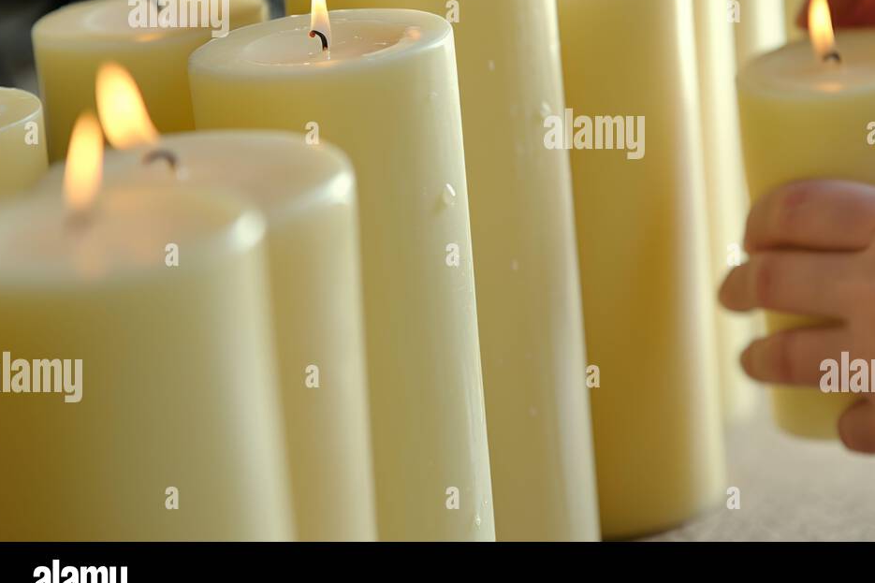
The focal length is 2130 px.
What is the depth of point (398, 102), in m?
0.51
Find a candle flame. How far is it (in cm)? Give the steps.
Position in the image: (83, 164)
Edges: (78, 214), (90, 113)
Size in pixels = √((90 - 78)² + (214 - 113)²) = 102 px
Physical size ≈ 2.2 cm
Depth = focal length · physical size / size in pixels = 2130 · 2.2 / 102 = 45.9 cm
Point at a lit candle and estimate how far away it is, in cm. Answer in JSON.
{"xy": [500, 184], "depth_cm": 58.4}
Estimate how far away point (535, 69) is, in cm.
58.6
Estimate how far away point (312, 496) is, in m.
0.49
